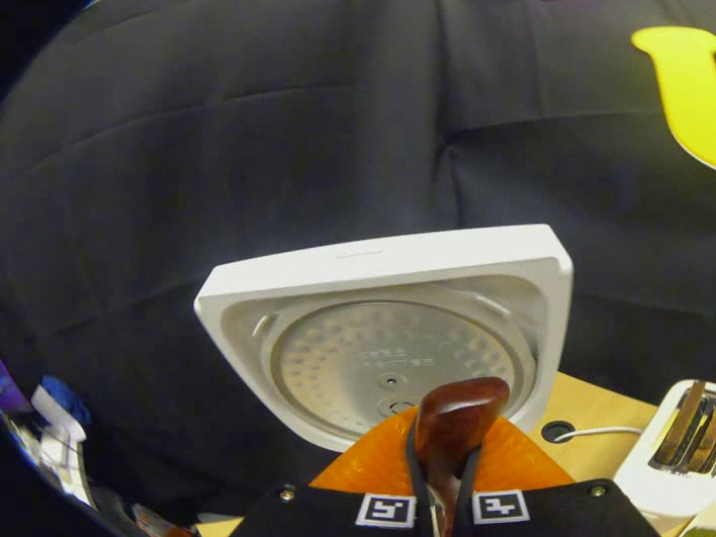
1. Which sits further from the lens, the surface at (341,164) or the spoon seen at (452,424)?
A. the spoon seen at (452,424)
B. the surface at (341,164)
B
2. I want to know how far the surface at (243,414) is from the camera.
A. 156.6 cm
B. 105.3 cm
C. 70.8 cm
C
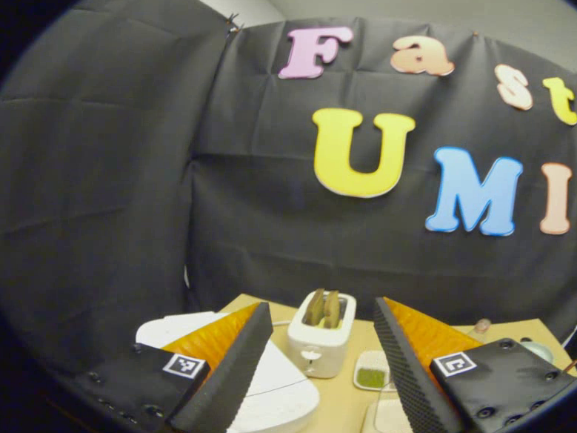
3. Which sits further from the lens, the white toaster seen at (321,343) or the surface at (211,248)?
A. the surface at (211,248)
B. the white toaster seen at (321,343)
A
4. I want to know how far the surface at (439,270) is from the camera.
A. 6.9 cm
B. 14.8 cm
C. 68.5 cm
D. 31.8 cm
C
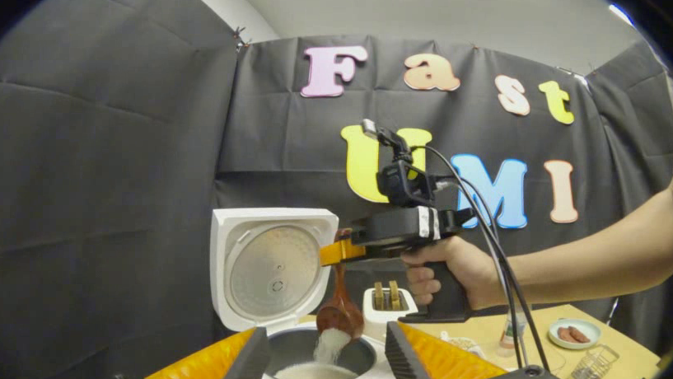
5. Which sits further from the lens, the surface at (274,124) or the white toaster seen at (388,308)?
A. the white toaster seen at (388,308)
B. the surface at (274,124)
B
6. I want to know how far the surface at (315,46) is from the camera.
A. 63.9 cm
B. 110.2 cm
B
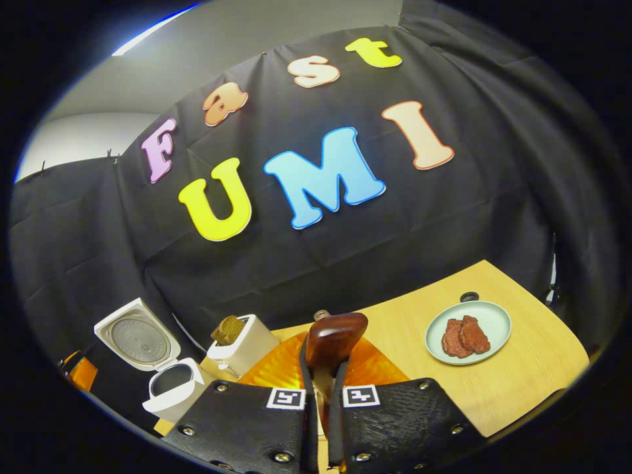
7. Which sits further from the lens, the spoon seen at (335,336) or the surface at (264,166)?
A. the surface at (264,166)
B. the spoon seen at (335,336)
A
8. I want to know how far the surface at (189,253) is from the camera.
A. 86.4 cm
B. 59.5 cm
A
